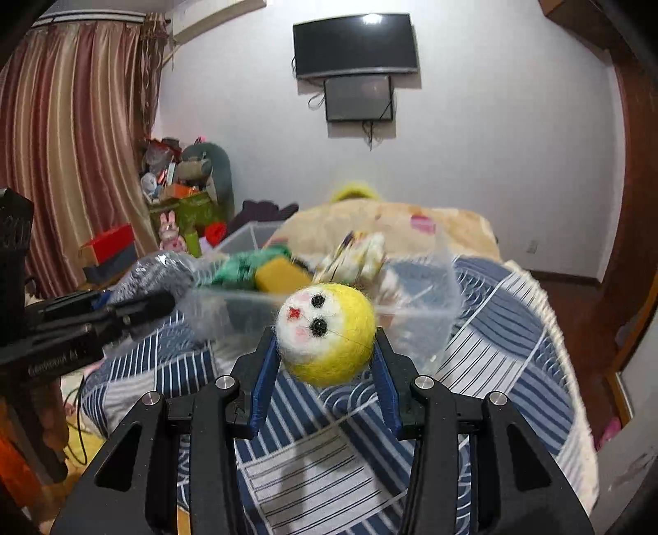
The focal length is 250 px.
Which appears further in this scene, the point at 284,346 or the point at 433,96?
the point at 433,96

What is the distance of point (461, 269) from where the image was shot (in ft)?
0.910

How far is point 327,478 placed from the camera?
0.122 meters

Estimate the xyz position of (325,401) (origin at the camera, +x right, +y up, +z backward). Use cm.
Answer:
(0.3, -9.8, -17.8)

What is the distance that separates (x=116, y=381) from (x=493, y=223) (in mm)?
1839

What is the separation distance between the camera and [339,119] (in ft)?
4.212

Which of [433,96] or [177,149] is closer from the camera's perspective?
[433,96]

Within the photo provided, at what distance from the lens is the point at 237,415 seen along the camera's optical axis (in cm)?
6.4

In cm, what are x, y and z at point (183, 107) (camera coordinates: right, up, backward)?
(-112.1, 134.5, -151.0)

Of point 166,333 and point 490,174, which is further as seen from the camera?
point 490,174

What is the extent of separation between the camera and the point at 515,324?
188mm

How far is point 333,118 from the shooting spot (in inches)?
50.60

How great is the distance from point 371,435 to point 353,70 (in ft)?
5.256

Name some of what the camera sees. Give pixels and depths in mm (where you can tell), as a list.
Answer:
- yellow sponge (282,273): 210 mm
- clear plastic box (428,288)
- green cloth (243,267): 214 mm
- beige blanket (411,226): 281 mm

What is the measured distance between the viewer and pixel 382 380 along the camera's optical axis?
0.086 meters

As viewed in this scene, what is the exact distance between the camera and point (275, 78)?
1285 mm

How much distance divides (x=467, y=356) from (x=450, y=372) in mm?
23

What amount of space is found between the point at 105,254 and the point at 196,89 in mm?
1496
